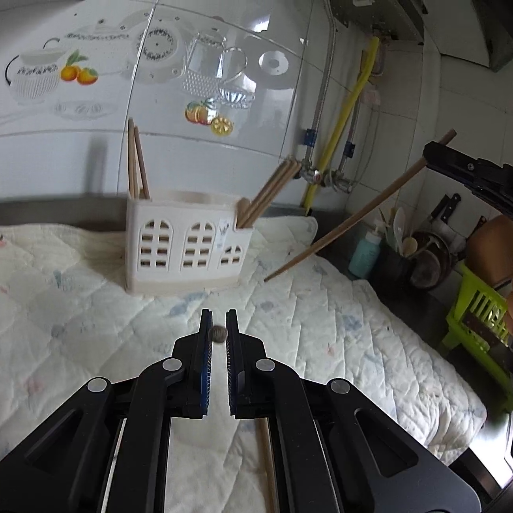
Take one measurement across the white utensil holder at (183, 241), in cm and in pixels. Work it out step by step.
True size ≈ 15.3 cm
Opposite edges: (188, 291), (190, 192)
Size in the image = √((190 − 188)² + (291 − 192)²) = 99 px
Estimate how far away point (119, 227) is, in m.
0.39
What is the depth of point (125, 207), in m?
0.39
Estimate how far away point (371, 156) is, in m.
0.59
